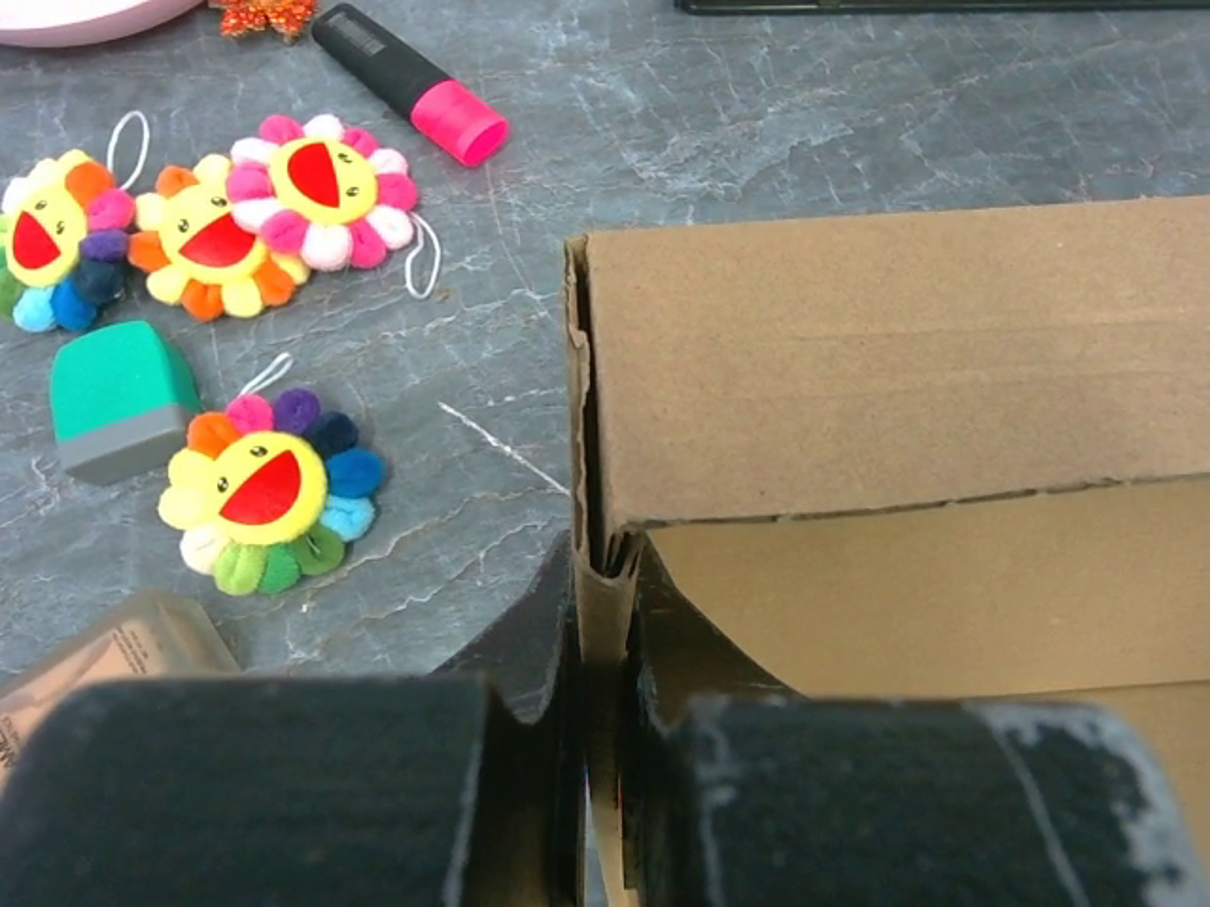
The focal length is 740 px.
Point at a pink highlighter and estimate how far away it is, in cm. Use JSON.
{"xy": [439, 104], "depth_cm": 30.4}
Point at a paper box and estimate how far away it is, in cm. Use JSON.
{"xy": [921, 429], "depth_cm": 8.8}
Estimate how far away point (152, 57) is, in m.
0.334
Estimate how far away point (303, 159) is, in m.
0.284
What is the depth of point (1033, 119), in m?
0.323
